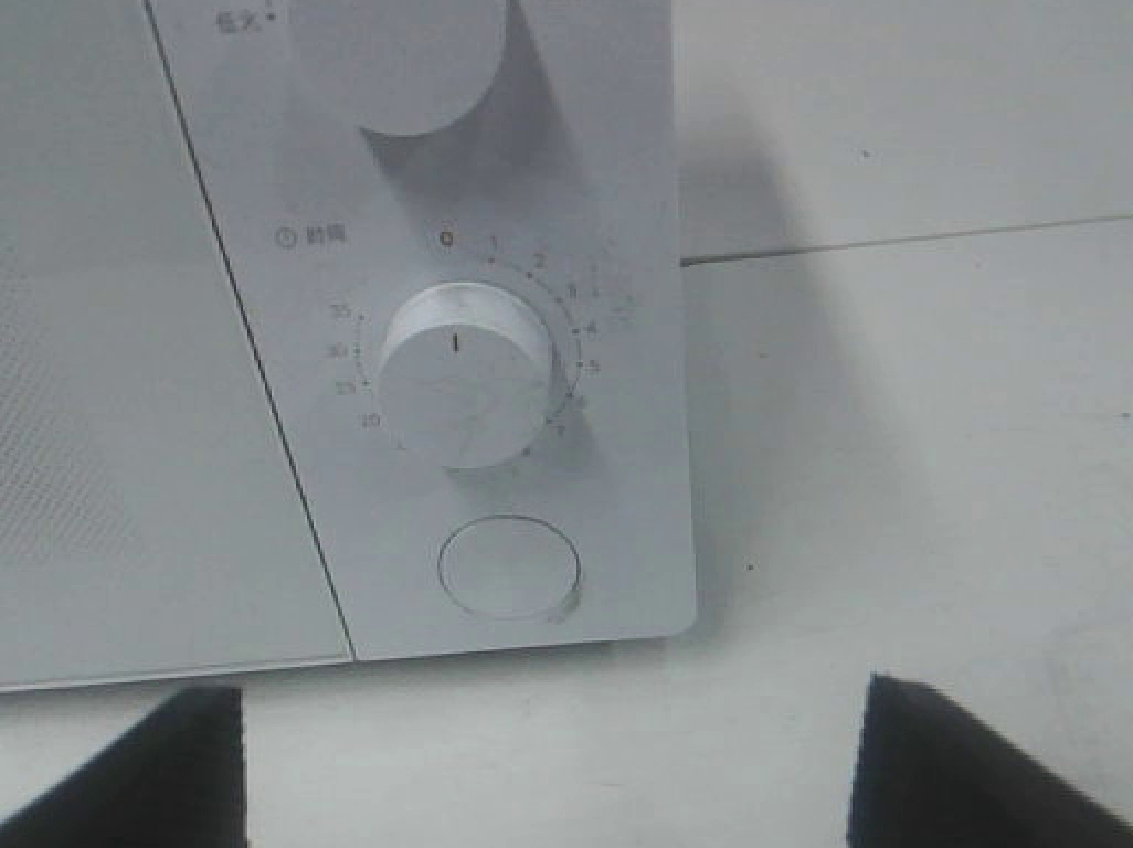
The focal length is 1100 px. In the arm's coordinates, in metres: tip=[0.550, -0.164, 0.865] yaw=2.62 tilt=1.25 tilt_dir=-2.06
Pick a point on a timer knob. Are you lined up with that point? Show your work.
Timer knob: pixel (464, 376)
Spot straight below the gripper: below the image
Offset right in the image ≈ -0.017 m
Offset up in the image ≈ 0.112 m
Image right, in the arm's axes = (cos(yaw), sin(yaw)) = (cos(2.62), sin(2.62)) = (-0.867, 0.498)
Image up, in the arm's axes = (-sin(yaw), cos(yaw)) = (-0.498, -0.867)
Move = offset right × image right + offset up × image up = -0.017 × (-0.867, 0.498) + 0.112 × (-0.498, -0.867) = (-0.041, -0.106) m
Goal = tip + move = (0.550, -0.164) + (-0.041, -0.106) = (0.509, -0.270) m
Length of the move = √((-0.041)² + (-0.106)²) = 0.114 m
Lined up (within 0.02 m)? 0.114 ≥ 0.02, so no
